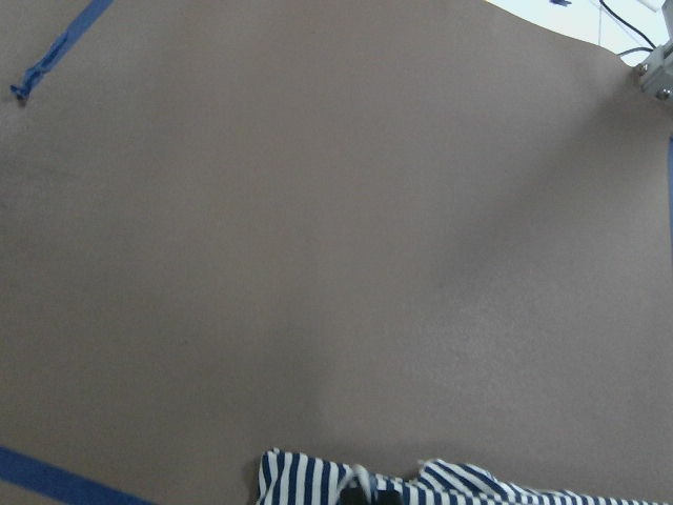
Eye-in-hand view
The estimated depth of point column 84, row 420 from the camera is 19.7 centimeters.
When point column 314, row 443 and point column 439, row 299 are compared by camera distance, the farther is point column 439, row 299.
Depth comparison of point column 365, row 94 and point column 191, row 390: the farther is point column 365, row 94.
Looking through the camera, point column 301, row 183 is about 27.4 centimeters away.
